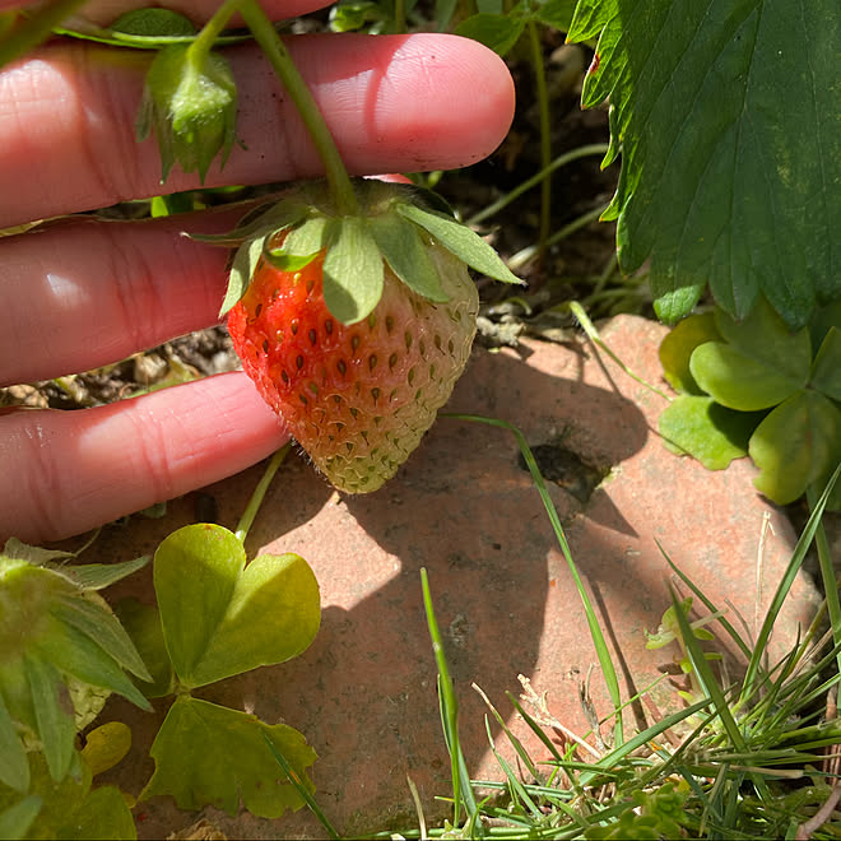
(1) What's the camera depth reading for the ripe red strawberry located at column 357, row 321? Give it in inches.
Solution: Around 6.1 in.
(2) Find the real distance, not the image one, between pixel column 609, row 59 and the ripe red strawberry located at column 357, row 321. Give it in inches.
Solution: Around 1.9 in.
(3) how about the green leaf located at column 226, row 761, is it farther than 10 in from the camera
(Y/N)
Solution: N.
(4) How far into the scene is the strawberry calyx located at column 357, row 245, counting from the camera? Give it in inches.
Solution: Around 6.2 in.
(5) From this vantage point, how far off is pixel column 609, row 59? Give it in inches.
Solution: Around 6.8 in.
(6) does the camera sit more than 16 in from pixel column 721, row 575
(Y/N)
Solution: N.
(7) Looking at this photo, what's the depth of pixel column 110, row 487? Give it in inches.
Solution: Around 7.1 in.
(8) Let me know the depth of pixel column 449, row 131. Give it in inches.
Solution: Around 6.7 in.
